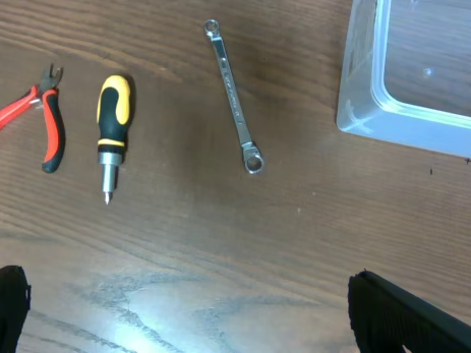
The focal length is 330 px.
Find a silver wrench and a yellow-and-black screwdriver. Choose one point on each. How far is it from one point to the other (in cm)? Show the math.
Silver wrench: at (253, 161), depth ≈ 32.0 cm
Yellow-and-black screwdriver: at (113, 108), depth ≈ 30.3 cm
Gap across the image ≈ 14.0 cm
Depth gap = 32.0 - 30.3 = 1.7 cm
Total distance = √(gap across the image² + depth gap²) = √(14.0² + 1.7²) = 14.1 cm
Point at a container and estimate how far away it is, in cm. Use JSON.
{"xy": [425, 97], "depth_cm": 32.8}
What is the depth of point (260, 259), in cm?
30.6
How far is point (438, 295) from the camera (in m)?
0.298
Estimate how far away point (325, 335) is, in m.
0.294
